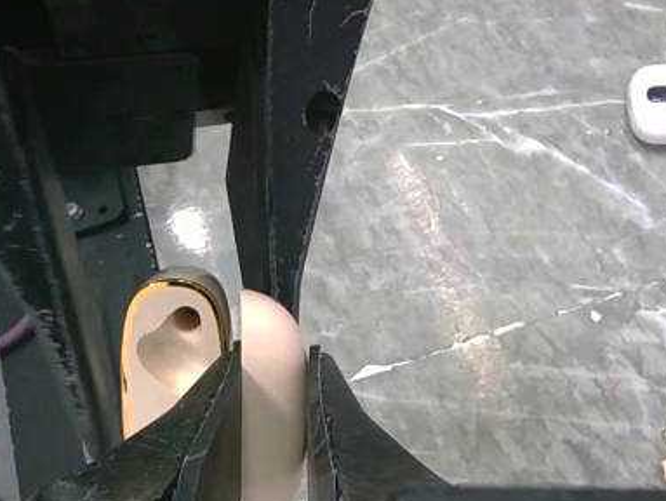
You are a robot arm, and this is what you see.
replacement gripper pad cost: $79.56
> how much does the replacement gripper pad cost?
$79.56
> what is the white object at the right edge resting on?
It's on the grey marble-patterned surface.
> More than 20 centimetres between the camera and the spot at (x=350, y=37)? True or false?
false
> How far away from the viewer does the spot at (x=461, y=150) sit in cm? Roughly is fine. Just the number.
47
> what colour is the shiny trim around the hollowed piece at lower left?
gold
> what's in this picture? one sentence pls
A wrist-camera view of black gripper parts and a smooth beige rounded piece with a gold-trimmed hollowed piece beside it, over a grey marble-patterned surface with a white object at the right edge.
> camera-to-marble tabletop @ (x=566, y=254) minus camera-to-spot at (x=171, y=354) in cm? Roughly is fine. Just the number.
29
